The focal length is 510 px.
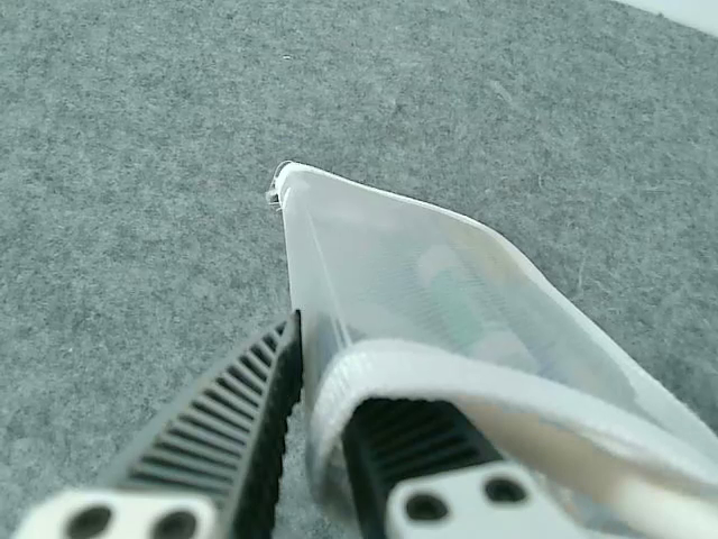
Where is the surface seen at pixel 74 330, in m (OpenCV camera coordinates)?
(-0.139, 0.028, 0.249)

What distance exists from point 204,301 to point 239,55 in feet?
0.506

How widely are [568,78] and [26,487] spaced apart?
375 mm

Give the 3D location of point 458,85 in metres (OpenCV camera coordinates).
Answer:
(0.062, -0.117, 0.318)

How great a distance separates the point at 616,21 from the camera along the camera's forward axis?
350 millimetres

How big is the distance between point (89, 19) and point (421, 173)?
0.221 m

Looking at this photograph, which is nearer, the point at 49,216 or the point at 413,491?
the point at 413,491

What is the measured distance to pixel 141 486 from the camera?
0.265 ft

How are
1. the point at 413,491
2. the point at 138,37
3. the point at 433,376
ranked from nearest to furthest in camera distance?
the point at 413,491 → the point at 433,376 → the point at 138,37

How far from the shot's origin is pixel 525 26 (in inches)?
13.34

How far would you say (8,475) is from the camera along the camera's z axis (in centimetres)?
22.7

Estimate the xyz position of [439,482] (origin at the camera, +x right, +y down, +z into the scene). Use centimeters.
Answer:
(1.3, 3.2, 7.9)

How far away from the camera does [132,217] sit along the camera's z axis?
27.0cm

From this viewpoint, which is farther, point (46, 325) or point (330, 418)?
point (46, 325)

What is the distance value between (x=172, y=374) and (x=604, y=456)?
19.7 centimetres

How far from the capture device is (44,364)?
0.243 m

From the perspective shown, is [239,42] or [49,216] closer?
[49,216]

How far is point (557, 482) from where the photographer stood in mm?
118

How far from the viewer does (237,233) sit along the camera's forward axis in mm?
273

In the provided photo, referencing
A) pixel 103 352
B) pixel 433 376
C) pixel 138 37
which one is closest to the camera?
pixel 433 376

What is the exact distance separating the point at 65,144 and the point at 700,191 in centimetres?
37.2

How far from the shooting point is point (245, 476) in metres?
0.086

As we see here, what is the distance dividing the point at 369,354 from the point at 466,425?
0.026 meters
